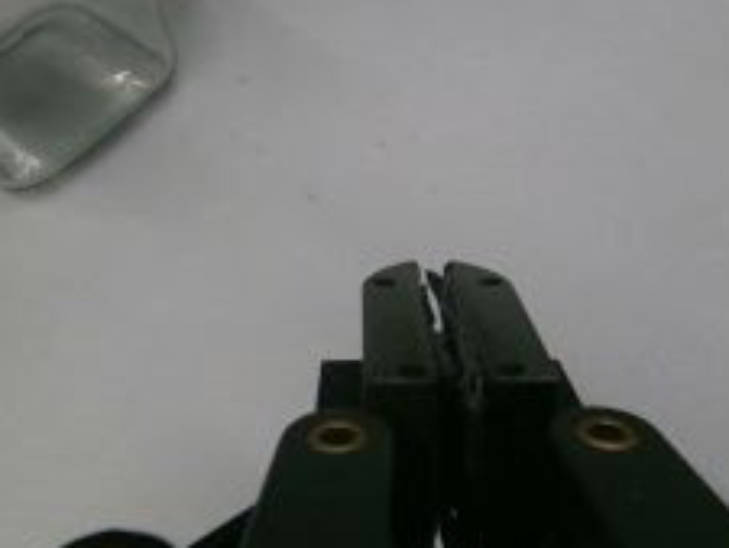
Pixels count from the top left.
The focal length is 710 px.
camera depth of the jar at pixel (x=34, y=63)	18.9 cm.
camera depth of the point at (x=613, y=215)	18.9 cm.
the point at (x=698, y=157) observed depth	19.7 cm.
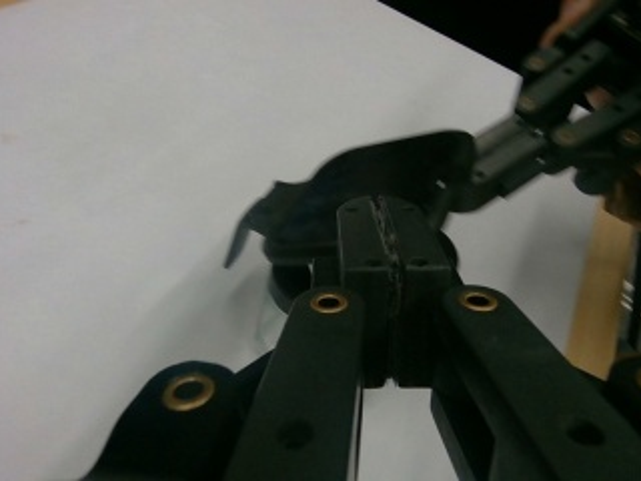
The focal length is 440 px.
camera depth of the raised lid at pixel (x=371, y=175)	17.1 cm.
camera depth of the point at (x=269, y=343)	24.5 cm.
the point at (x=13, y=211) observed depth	25.7 cm.
